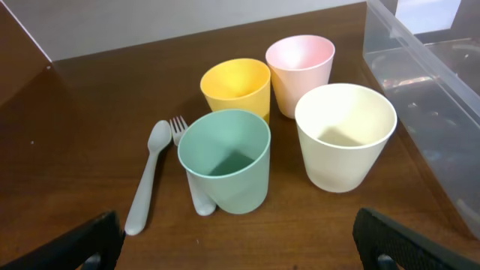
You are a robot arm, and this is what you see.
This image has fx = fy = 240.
1. how should u move the fingers to reach the pink cup located at <298, 56> (side, height, depth)
[1] left: 7 cm / down: 3 cm / forward: 25 cm
[2] left: 7 cm / up: 3 cm / forward: 25 cm
[3] right: 7 cm / up: 3 cm / forward: 25 cm
[4] right: 7 cm / down: 3 cm / forward: 25 cm
3
2. To get my fingers lined up with the white spoon located at <160, 136>, which way and how far do I move sideways?
[1] right: 11 cm
[2] left: 11 cm
2
3. How long is a straight line from the fingertips to the green cup located at <223, 146>?
[1] 10 cm
[2] 6 cm
[3] 16 cm
3
4. How far should I advance the hand so its fingertips are level with the white fork located at <204, 203>?
[1] 3 cm
[2] 13 cm
[3] 6 cm
2
